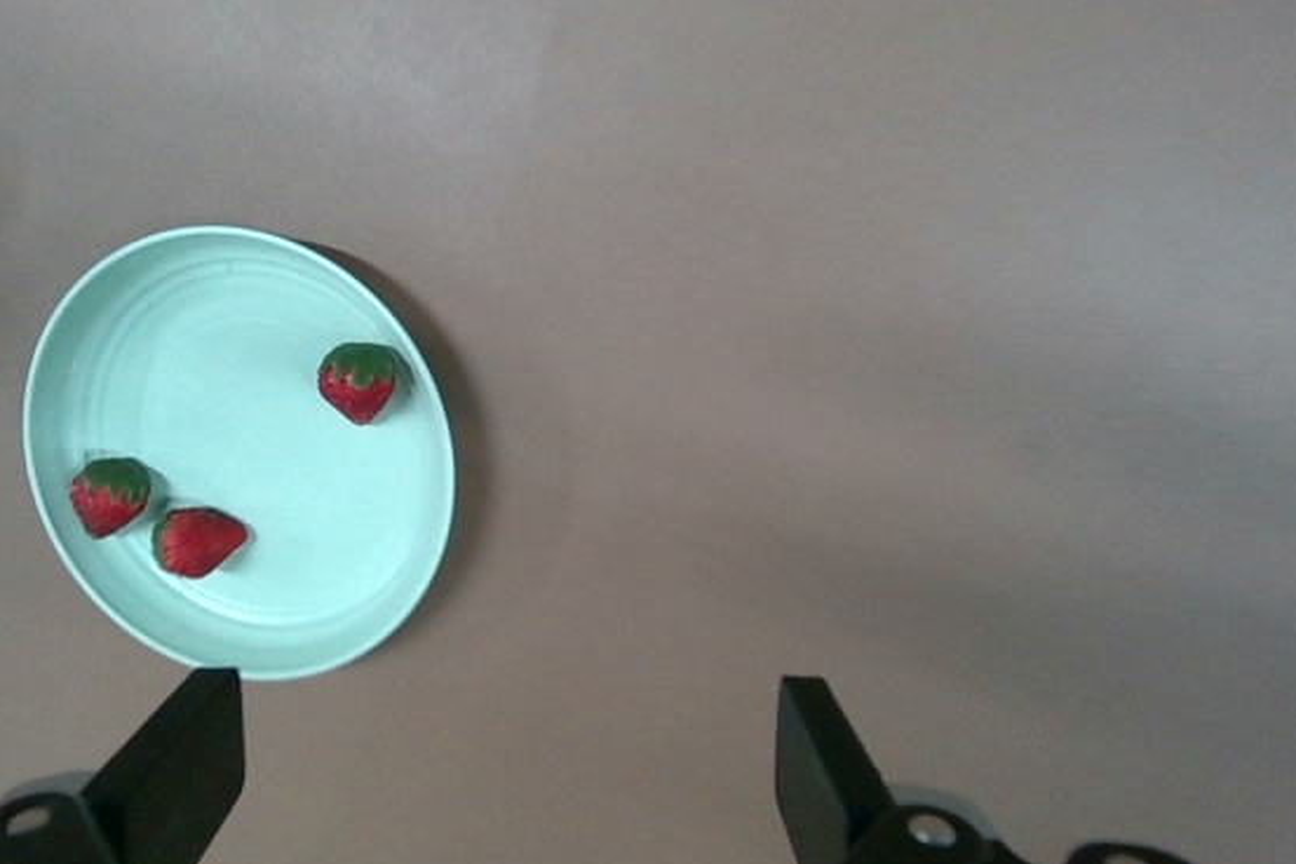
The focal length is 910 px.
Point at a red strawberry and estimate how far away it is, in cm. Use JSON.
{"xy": [109, 489], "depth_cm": 39.6}
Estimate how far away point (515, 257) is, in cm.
37.2
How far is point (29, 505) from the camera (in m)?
0.438
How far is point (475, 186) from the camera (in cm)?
36.9
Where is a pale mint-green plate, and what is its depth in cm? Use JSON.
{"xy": [177, 360], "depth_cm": 40.5}
